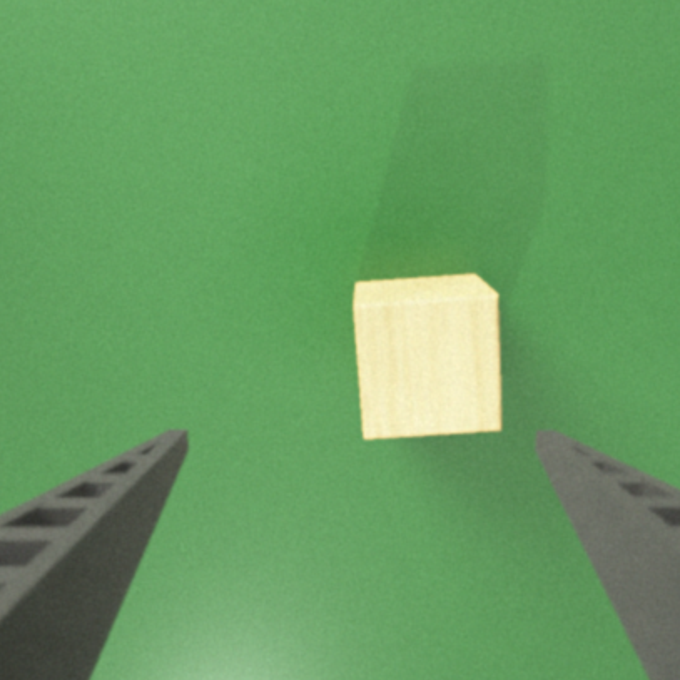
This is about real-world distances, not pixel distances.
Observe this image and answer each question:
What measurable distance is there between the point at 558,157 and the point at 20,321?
0.524 ft

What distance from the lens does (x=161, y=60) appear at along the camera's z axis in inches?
6.59

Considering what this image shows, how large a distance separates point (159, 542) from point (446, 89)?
0.526 ft

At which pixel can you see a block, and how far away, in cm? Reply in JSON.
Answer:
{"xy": [428, 356], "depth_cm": 15.0}

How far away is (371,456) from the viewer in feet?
0.633

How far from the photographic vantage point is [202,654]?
21.3cm

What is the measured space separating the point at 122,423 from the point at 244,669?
0.093 meters

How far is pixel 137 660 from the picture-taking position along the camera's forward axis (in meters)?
0.214

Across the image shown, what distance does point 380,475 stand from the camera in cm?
19.4

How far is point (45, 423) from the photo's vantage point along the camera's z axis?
0.638 feet

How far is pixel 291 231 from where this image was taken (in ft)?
0.581

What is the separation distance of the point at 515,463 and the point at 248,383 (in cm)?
8.4

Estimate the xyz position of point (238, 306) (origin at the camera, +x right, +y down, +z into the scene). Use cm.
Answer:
(-2.9, -1.0, 18.3)

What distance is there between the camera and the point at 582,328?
18.0 centimetres

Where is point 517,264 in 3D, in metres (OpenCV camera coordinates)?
(0.050, -0.021, 0.177)
